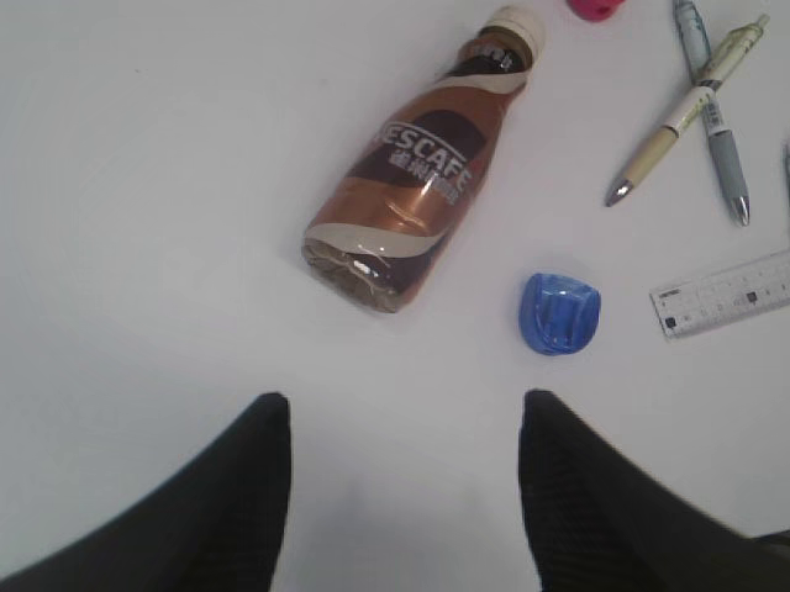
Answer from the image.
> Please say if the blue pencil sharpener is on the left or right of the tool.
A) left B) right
B
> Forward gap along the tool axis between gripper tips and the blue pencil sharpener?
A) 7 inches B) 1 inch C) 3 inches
A
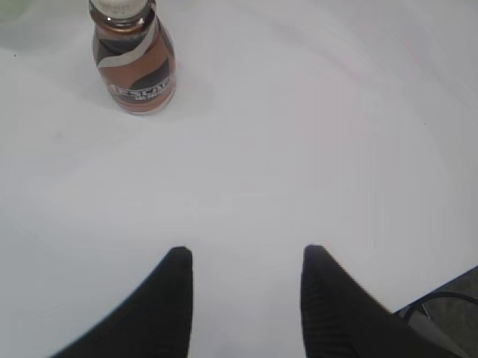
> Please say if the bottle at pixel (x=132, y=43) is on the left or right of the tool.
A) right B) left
B
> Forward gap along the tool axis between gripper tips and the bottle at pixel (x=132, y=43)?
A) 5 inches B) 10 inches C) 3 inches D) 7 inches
D
